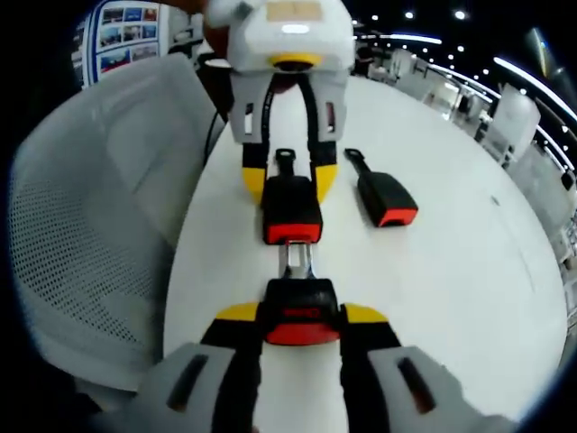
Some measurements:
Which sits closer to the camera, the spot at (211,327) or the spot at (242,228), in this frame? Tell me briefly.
the spot at (211,327)

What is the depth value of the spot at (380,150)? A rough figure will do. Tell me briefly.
It's roughly 31 centimetres from the lens.

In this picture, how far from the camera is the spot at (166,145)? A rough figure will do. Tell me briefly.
Approximately 19 centimetres.

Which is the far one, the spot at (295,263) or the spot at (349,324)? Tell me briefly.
I'd go with the spot at (295,263).

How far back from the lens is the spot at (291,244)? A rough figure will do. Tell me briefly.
Roughly 17 centimetres from the viewpoint.

